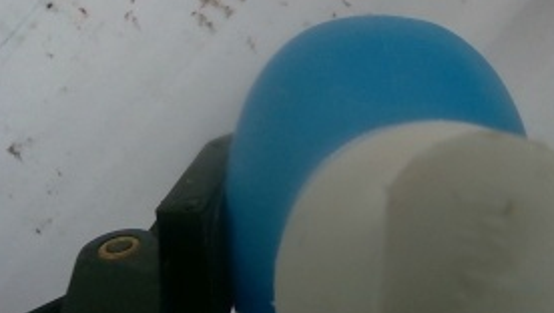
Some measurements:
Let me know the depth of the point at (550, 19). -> 21.4 cm
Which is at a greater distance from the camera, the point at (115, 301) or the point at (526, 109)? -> The point at (526, 109)
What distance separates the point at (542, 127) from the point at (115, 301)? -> 23.0 cm
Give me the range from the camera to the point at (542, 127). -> 22.0 cm
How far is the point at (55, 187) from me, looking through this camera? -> 23.8 cm
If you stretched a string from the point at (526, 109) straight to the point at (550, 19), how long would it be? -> 5.0 cm
